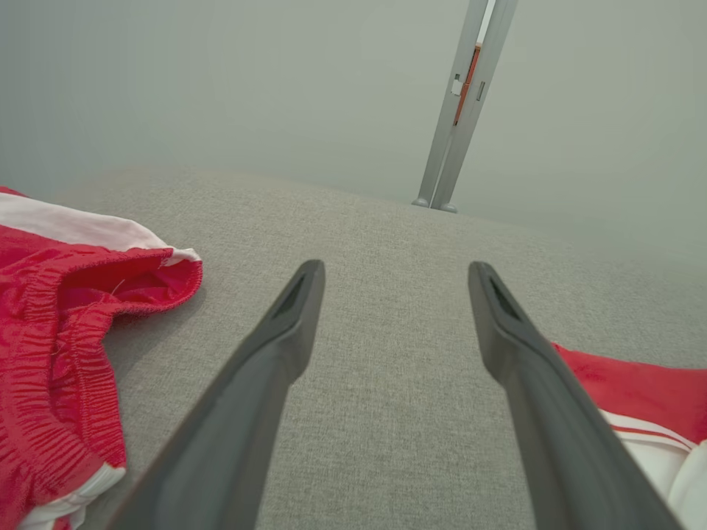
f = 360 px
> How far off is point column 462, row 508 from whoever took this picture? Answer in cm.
18.7
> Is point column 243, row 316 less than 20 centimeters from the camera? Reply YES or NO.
NO
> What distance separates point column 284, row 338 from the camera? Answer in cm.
8.1
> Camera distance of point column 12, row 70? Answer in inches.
27.6
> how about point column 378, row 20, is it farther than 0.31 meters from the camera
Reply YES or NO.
YES
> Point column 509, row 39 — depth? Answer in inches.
24.3
